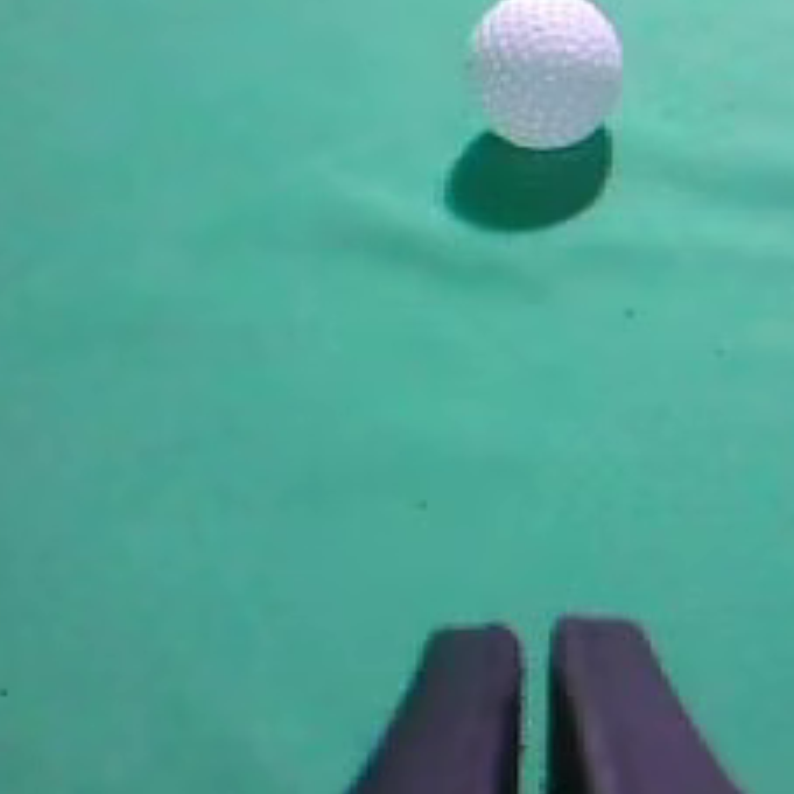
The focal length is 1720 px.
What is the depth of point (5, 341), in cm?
41.2
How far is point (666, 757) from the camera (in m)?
0.10
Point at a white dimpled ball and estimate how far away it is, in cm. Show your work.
Position in the image: (547, 47)
Edges: (473, 68), (620, 68)
Size in pixels = 620 - 473 = 147 px
Real size ~ 3.6 cm
Depth = focal length * real size / size in pixels = 1720 * 3.6 / 147 = 42.1 cm
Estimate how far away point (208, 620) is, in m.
0.34
